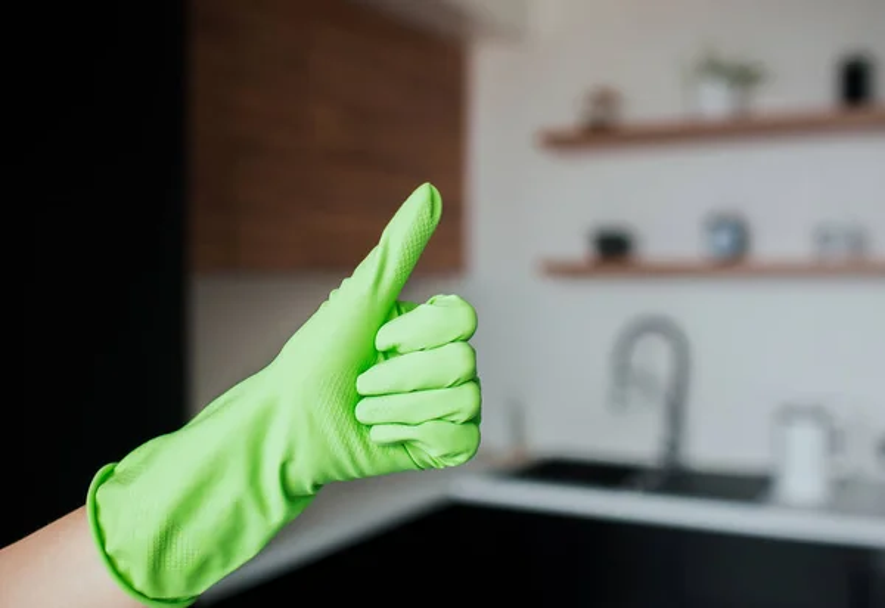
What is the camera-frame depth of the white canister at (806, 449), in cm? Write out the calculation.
Edges: (805, 405), (801, 506)
Real span across the view: about 26.3 cm
Apparent span = sqrt((805 - 801)^2 + (506 - 405)^2) = 101 px
Focal length: about 1000 px
Depth = focal length * real span / apparent span = 1000 * 26.3 / 101 = 260.4 cm
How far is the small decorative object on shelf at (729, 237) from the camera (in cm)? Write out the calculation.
Edges: (726, 212), (726, 263)
Real span across the view: about 15.1 cm
Apparent span = 263 - 212 = 51 px
Depth = focal length * real span / apparent span = 1000 * 15.1 / 51 = 296.1 cm
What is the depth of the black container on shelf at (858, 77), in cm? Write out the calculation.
Edges: (857, 53), (855, 107)
Real span across the view: about 15.0 cm
Apparent span = sqrt((857 - 855)^2 + (107 - 53)^2) = 54 px
Depth = focal length * real span / apparent span = 1000 * 15.0 / 54 = 277.8 cm
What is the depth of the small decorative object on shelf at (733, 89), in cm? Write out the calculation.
Edges: (694, 76), (764, 76)
Real span across the view: about 20.6 cm
Apparent span = 764 - 694 = 70 px
Depth = focal length * real span / apparent span = 1000 * 20.6 / 70 = 294.3 cm
